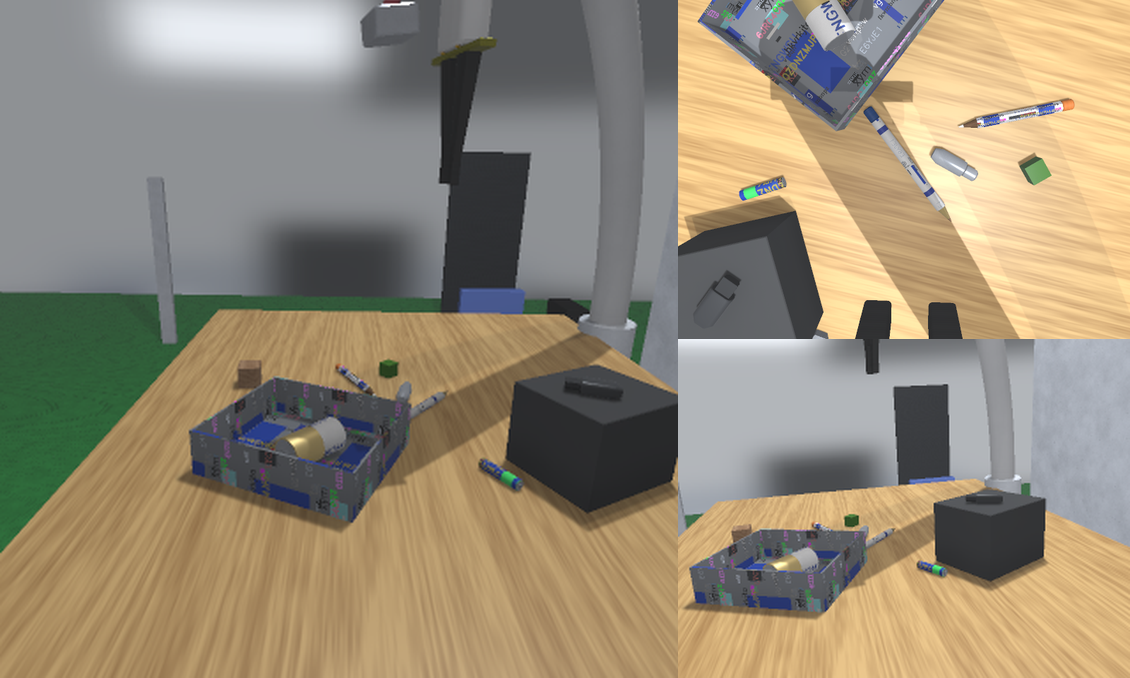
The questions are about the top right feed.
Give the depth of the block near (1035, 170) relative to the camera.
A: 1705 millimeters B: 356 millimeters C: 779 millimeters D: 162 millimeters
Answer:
B
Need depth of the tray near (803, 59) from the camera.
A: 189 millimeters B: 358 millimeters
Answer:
B
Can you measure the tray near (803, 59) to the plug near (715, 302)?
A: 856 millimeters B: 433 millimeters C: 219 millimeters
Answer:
C
